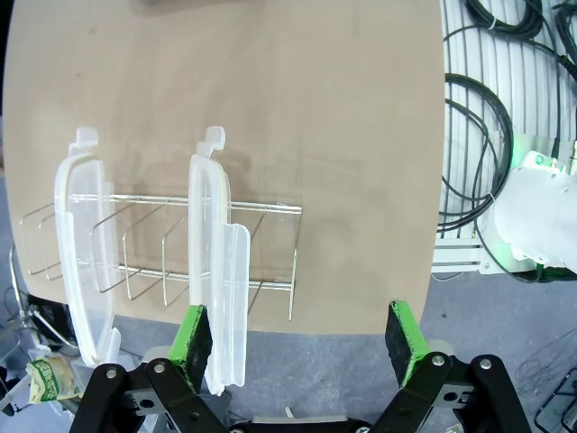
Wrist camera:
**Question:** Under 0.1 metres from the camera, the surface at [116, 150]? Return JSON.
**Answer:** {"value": false}

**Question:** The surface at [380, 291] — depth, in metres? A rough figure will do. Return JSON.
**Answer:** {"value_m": 0.36}

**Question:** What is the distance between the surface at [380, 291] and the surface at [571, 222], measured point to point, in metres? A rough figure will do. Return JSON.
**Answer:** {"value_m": 0.26}

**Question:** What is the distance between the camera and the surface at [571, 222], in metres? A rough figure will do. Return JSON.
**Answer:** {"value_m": 0.29}

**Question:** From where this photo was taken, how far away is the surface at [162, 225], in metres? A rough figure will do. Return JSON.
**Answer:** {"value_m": 0.36}

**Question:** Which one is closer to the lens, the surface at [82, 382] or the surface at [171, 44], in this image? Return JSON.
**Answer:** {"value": "surface at [171, 44]"}

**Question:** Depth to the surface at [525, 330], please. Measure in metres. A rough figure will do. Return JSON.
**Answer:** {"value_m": 1.34}

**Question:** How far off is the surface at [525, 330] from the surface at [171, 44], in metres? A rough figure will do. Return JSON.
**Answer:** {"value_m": 1.89}

